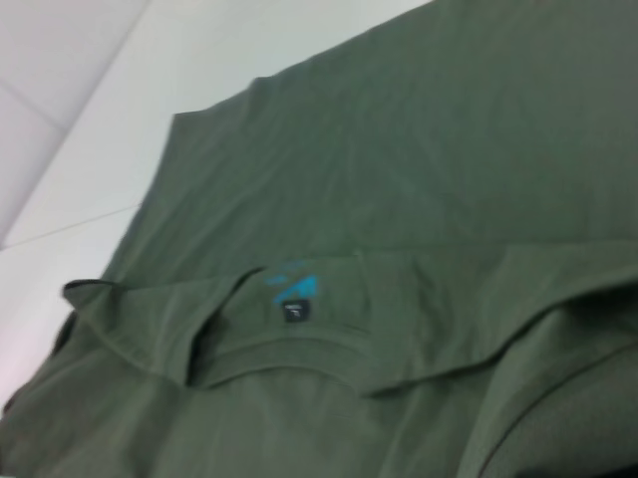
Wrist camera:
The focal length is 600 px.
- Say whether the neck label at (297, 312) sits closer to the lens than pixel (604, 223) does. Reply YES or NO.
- NO
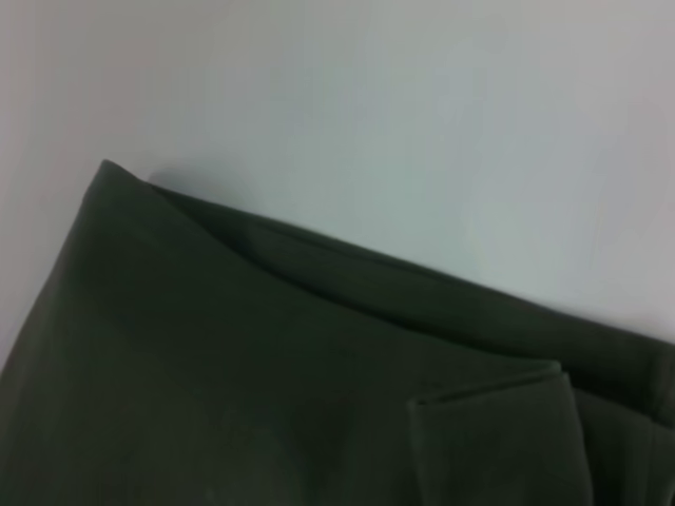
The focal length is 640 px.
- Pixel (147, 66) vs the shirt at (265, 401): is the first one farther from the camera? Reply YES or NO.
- YES
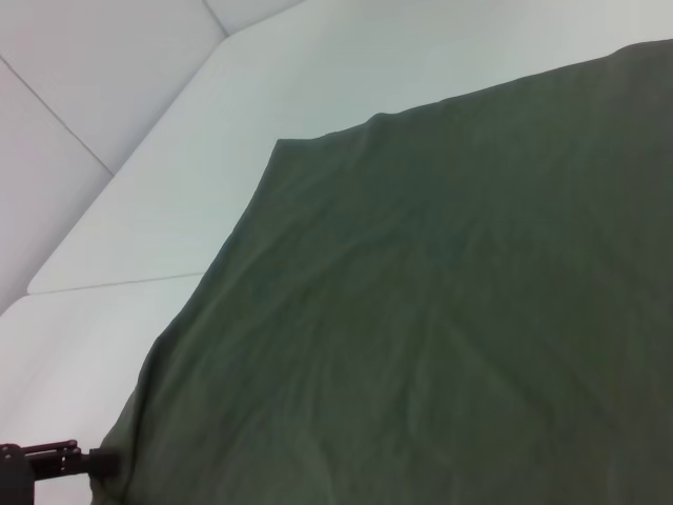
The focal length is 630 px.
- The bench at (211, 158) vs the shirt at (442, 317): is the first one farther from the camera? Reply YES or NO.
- YES
